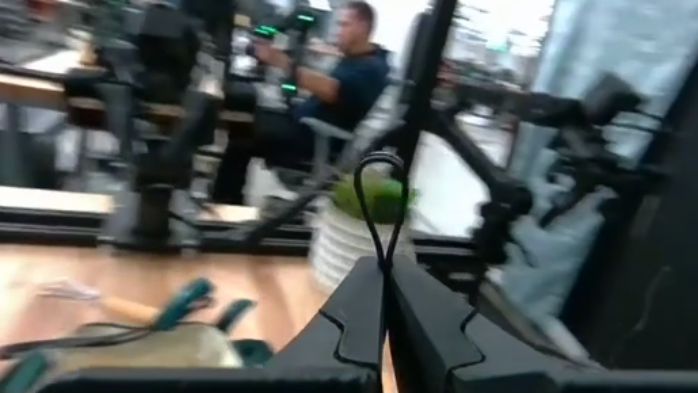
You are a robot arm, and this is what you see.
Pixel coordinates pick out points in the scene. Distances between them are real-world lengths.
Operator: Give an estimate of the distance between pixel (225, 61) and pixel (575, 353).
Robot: I get 2.59 m.
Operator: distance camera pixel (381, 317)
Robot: Maybe 0.08 m.
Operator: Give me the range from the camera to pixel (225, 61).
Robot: Close to 0.48 m.
